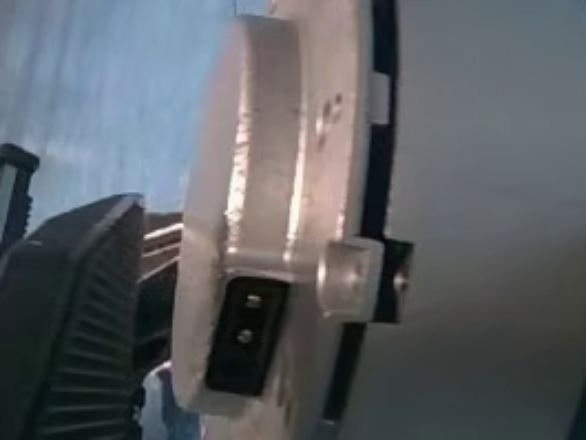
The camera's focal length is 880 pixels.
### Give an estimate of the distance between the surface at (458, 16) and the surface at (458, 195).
22 mm.

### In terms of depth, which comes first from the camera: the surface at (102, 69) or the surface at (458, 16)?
The surface at (458, 16).

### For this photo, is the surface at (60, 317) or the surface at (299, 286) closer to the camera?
The surface at (60, 317).

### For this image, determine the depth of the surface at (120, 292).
93 mm.

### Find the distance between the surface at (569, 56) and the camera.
101 mm.

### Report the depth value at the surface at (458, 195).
91 mm.

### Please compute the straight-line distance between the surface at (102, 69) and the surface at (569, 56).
368 mm.

